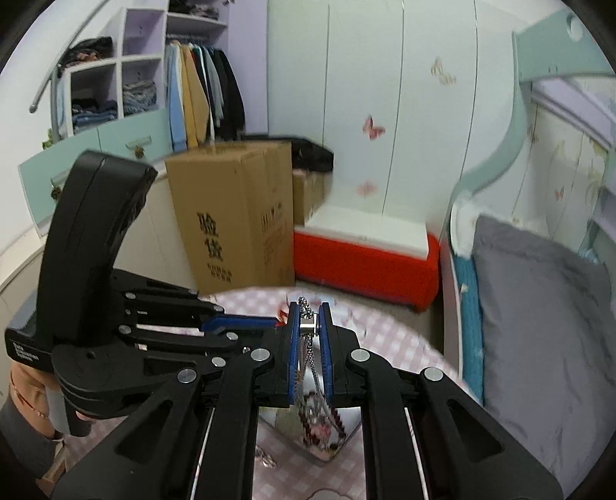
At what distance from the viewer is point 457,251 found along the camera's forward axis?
3.089ft

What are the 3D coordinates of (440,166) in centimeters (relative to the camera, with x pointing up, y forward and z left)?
(44.3, 105.6, -70.3)

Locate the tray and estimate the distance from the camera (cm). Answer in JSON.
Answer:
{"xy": [327, 442], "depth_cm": 18.7}

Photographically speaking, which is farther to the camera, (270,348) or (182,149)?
(182,149)

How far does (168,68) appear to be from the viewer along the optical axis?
71.3 centimetres

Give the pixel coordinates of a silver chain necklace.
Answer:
(306, 313)

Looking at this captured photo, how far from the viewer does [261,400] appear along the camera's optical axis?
6.4cm

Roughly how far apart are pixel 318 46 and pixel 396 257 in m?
1.19

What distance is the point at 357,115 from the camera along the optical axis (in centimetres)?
108.7

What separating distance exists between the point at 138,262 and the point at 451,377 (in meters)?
1.09

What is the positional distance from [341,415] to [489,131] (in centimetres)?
133.7

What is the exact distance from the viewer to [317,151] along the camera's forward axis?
1.06m

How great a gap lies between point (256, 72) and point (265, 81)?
0.08m

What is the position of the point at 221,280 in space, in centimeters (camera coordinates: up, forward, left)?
(-13.9, 105.2, 39.4)

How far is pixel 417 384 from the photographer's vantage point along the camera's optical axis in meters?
0.06

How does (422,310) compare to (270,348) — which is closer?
(270,348)

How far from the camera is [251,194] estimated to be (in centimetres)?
76.0

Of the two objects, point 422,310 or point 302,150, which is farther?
point 422,310

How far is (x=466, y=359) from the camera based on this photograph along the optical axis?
1.747 feet
